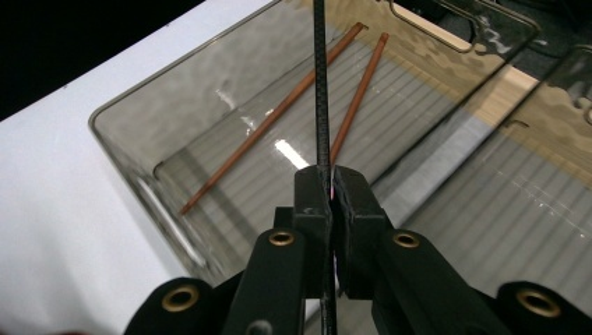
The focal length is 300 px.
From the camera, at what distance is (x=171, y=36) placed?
0.33 meters

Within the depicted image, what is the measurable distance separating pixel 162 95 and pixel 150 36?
0.16 m

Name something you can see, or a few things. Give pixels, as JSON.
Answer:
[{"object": "black chopstick", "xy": [321, 84]}]

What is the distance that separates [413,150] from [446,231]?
0.09 m

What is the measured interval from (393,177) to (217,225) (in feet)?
0.44

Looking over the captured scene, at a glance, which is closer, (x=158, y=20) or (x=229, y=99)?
(x=229, y=99)

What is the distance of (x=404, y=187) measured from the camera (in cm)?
23.1

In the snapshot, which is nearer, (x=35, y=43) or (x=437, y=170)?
(x=437, y=170)

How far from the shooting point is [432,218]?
219 millimetres

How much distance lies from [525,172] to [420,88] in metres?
0.11

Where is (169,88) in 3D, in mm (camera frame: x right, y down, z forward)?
(-90, -58, 217)

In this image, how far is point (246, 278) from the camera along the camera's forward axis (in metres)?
0.06

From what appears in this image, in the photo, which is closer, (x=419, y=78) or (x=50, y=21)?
(x=419, y=78)

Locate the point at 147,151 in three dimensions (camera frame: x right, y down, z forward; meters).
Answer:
(-0.118, -0.014, 0.241)

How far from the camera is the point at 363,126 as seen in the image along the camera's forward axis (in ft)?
0.85

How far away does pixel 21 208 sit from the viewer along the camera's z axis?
0.822ft

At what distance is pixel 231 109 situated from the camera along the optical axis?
0.28 metres

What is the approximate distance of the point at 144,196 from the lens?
170mm
